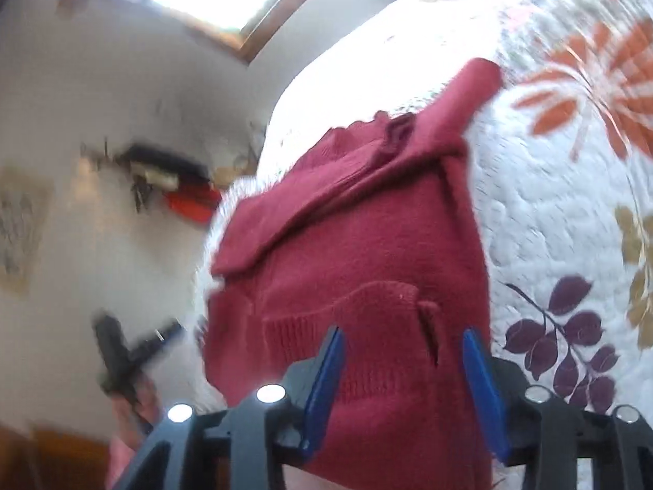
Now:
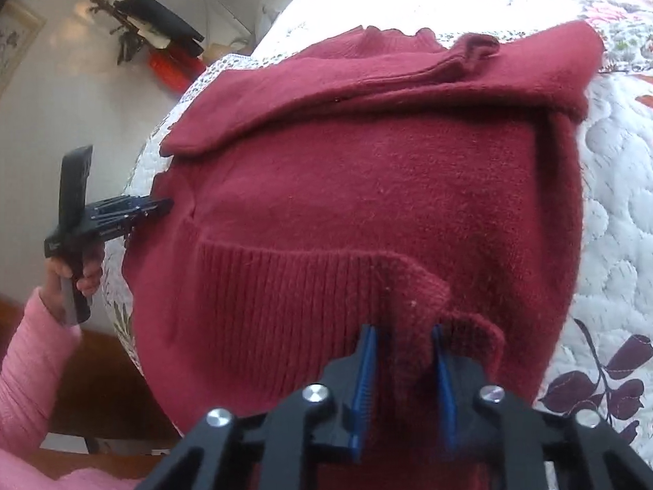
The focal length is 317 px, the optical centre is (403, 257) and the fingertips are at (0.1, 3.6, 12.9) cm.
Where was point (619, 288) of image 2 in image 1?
[532, 250]
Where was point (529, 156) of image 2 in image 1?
[437, 195]
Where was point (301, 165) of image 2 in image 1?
[315, 254]
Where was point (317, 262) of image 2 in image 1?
[336, 308]
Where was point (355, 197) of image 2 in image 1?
[349, 262]
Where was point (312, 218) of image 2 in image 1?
[330, 284]
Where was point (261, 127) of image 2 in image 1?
[284, 236]
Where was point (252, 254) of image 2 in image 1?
[300, 320]
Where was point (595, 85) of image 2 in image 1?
[480, 114]
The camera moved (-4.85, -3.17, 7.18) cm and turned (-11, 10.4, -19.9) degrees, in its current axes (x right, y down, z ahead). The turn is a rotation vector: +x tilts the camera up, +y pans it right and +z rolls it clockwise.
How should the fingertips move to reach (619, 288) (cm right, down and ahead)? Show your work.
In image 1: (532, 250)
Lens distortion: too large to triangulate
Estimated depth ≈ 11.5 cm
Right of the camera ≈ 9.5 cm
Down from the camera ≈ 1.3 cm
From the fingertips = (right, down, depth) - fingertips = (9.5, 1.3, 11.5) - (0.1, 3.6, 12.9) = (9.4, -2.3, -1.4) cm
If I closed now, would that point be between the fingertips? no
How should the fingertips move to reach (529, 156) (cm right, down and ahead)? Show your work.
In image 1: (437, 195)
Lens distortion: too large to triangulate
Estimated depth ≈ 12.0 cm
Right of the camera ≈ 5.2 cm
Down from the camera ≈ -4.2 cm
From the fingertips = (right, down, depth) - fingertips = (5.2, -4.2, 12.0) - (0.1, 3.6, 12.9) = (5.1, -7.8, -0.9) cm
If I closed now, would that point be between the fingertips? no
